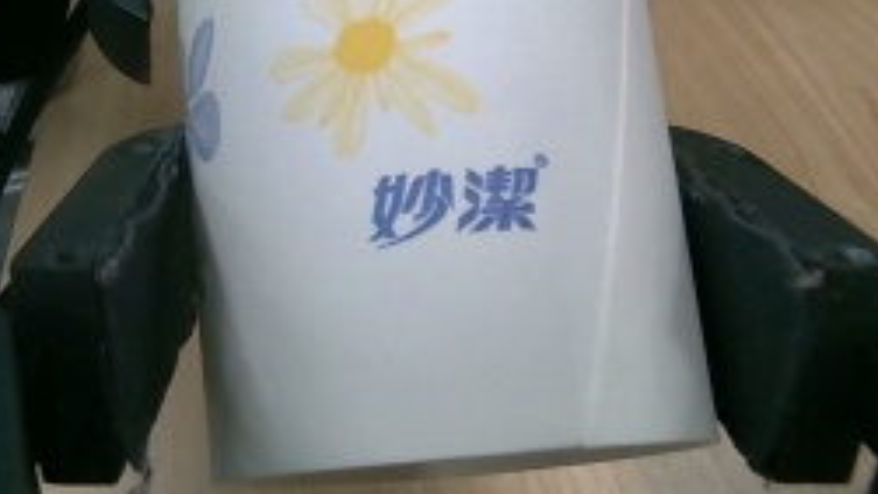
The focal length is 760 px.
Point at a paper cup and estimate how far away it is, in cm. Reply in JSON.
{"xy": [452, 331], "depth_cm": 7.0}
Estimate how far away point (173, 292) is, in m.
0.084
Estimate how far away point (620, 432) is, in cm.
7.0
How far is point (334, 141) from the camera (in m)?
0.077
